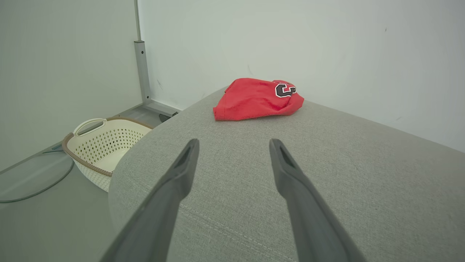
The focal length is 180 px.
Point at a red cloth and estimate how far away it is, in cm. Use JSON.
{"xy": [255, 98], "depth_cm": 38.3}
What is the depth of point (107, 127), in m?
0.64
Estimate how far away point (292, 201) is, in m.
0.07
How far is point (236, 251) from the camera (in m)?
0.20
